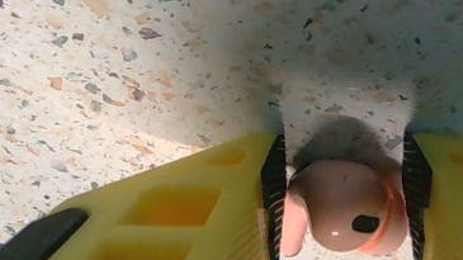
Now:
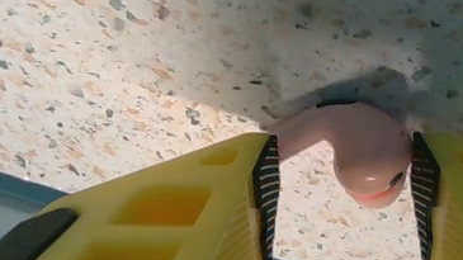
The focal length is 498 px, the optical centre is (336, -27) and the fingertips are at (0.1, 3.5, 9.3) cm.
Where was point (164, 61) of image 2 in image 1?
[143, 137]
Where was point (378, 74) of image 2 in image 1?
[353, 143]
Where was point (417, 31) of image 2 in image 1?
[387, 104]
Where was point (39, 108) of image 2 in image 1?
[25, 183]
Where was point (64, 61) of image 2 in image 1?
[45, 140]
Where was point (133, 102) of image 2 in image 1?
[117, 174]
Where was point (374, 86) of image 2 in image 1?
[350, 155]
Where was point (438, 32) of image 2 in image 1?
[407, 104]
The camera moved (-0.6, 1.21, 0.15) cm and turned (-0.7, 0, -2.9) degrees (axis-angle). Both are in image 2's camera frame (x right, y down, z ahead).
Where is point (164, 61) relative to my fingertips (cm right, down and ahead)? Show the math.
Same point in image 1: (143, 137)
Lens distortion: small
With the camera's turn undone = (143, 137) rotated by (0.7, 0, 2.9) degrees = (136, 120)
Shift in y = 120 - 61 = 59 px
Pixels from centre = 120 - (-27) = 147 px
Depth = (focal length * move down - pixels from centre * move ahead) / shift = (498 * 1.21 - 147 * 0.15) / 59 = (602.58 - 22.05) / 59 = 580.53 / 59 = 9.8 cm
Right of the camera = (x - centre x) * depth / focal length = (164 - 336) * 9.8 / 498 = -3.4 cm
Down from the camera = (y - centre y) * depth / focal length = (61 - (-27)) * 9.8 / 498 = 1.7 cm
From the fingertips = (right, down, depth) - fingertips = (-3.4, 1.7, 9.8) - (0.1, 3.5, 9.3) = (-3.5, -1.8, 0.5) cm
Is that point where the fingertips would close? maybe
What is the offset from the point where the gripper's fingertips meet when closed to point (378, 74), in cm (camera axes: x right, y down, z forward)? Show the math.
Same point in image 1: (353, 143)
Lens distortion: small
With the camera's turn undone = (353, 143) rotated by (0.7, 0, 2.9) degrees = (344, 137)
Shift in y = 137 - 74 = 63 px
Pixels from centre = 137 - (-27) = 164 px
Depth = (focal length * move down - pixels from centre * move ahead) / shift = (498 * 1.21 - 164 * 0.15) / 63 = (602.58 - 24.6) / 63 = 577.98 / 63 = 9.2 cm
Right of the camera = (x - centre x) * depth / focal length = (378 - 336) * 9.2 / 498 = 0.8 cm
Down from the camera = (y - centre y) * depth / focal length = (74 - (-27)) * 9.2 / 498 = 1.9 cm
From the fingertips = (right, down, depth) - fingertips = (0.8, 1.9, 9.2) - (0.1, 3.5, 9.3) = (0.7, -1.6, -0.1) cm
Is that point where the fingertips would close? maybe
